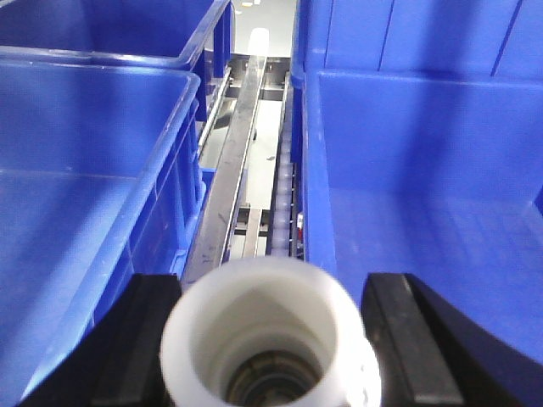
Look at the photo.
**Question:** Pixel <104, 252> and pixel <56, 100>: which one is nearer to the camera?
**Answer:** pixel <104, 252>

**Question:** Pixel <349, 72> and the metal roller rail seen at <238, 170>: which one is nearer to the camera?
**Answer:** pixel <349, 72>

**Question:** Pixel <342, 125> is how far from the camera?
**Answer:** 51.7 cm

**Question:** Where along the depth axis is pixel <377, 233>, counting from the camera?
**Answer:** 52.4 cm

